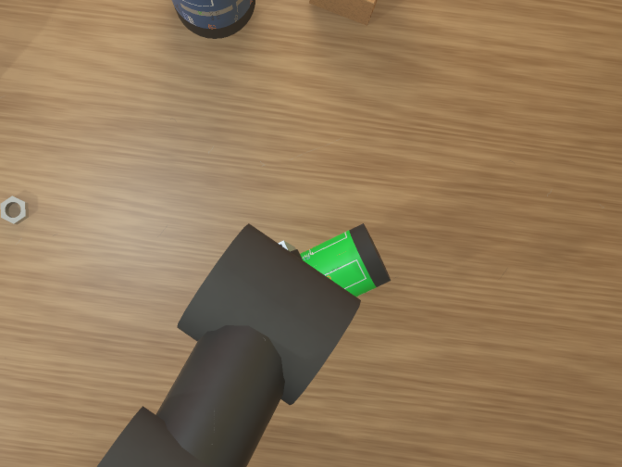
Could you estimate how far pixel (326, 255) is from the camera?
90.7 centimetres
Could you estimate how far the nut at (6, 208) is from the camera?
100.4 centimetres
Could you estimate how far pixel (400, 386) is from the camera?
101.6 centimetres
